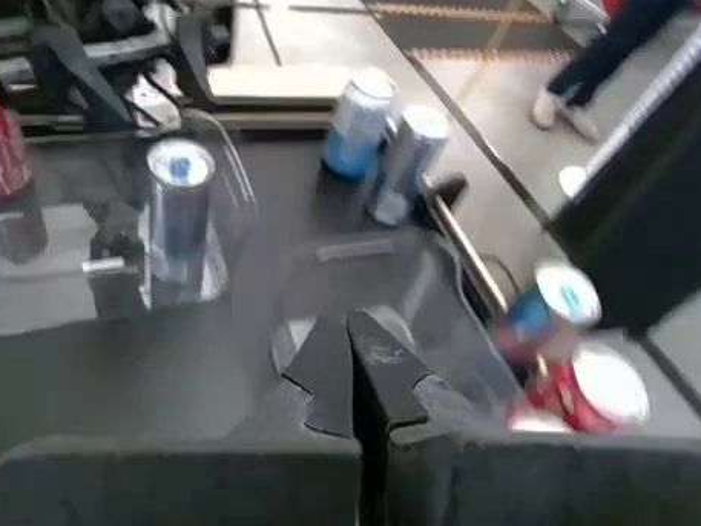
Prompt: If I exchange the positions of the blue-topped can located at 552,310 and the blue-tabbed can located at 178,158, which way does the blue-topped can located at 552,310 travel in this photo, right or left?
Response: left

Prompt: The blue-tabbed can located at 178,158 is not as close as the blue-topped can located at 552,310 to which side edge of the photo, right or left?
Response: right

